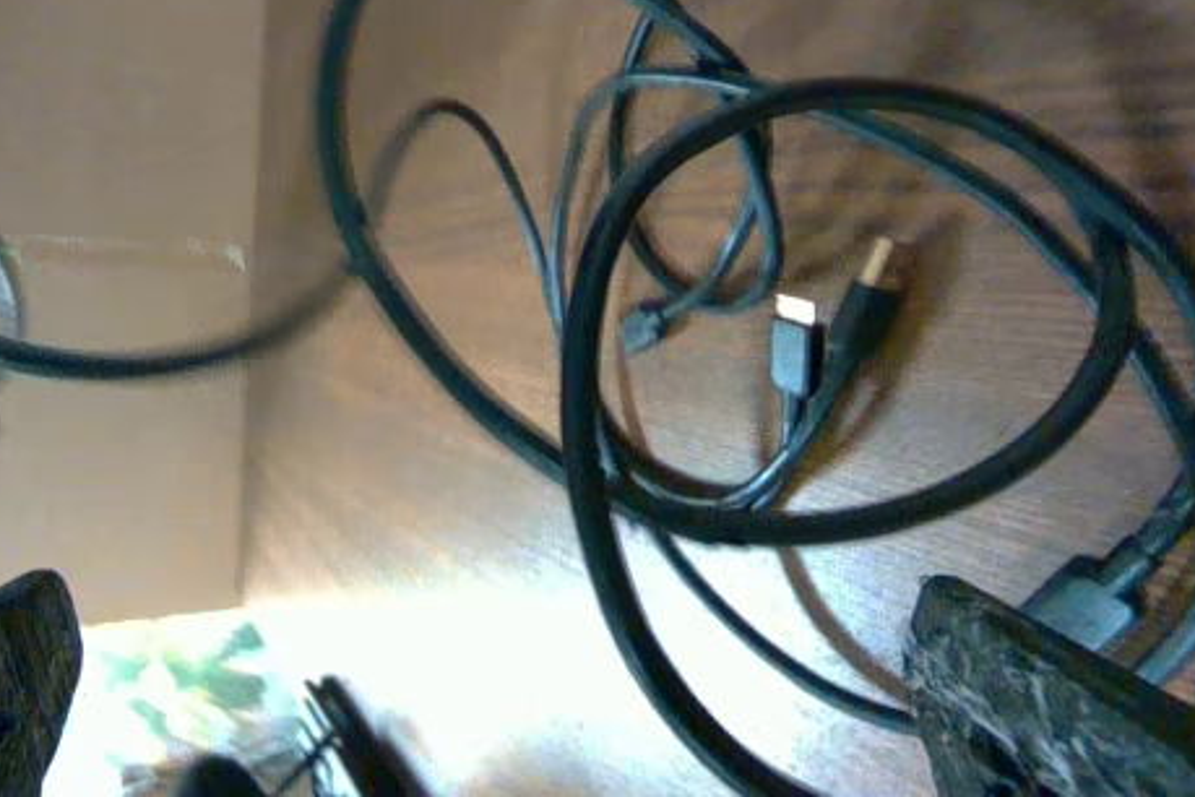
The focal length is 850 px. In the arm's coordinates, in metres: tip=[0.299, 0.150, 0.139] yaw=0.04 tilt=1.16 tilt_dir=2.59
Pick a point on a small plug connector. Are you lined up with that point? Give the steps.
Small plug connector: at (797, 332)
Spot straight below the gripper: (1180, 545)
Gap right in the picture ≈ -0.082 m
Gap up in the picture ≈ 0.048 m
Picture right, in the arm's axes = (cos(yaw), sin(yaw)) = (cos(0.04), sin(0.04)) = (0.999, 0.040)
Picture up, in the arm's axes = (-sin(yaw), cos(yaw)) = (-0.040, 0.999)
Move = gap right · picture right + gap up · picture up = -0.082 · (0.999, 0.040) + 0.048 · (-0.040, 0.999) = (-0.084, 0.045) m
New position = tip + move = (0.299, 0.150) + (-0.084, 0.045) = (0.215, 0.195) m
Length of the move = √((-0.084)² + 0.045²) = 0.095 m
Lined up (within 0.02 m)? 0.095 ≥ 0.02, so no
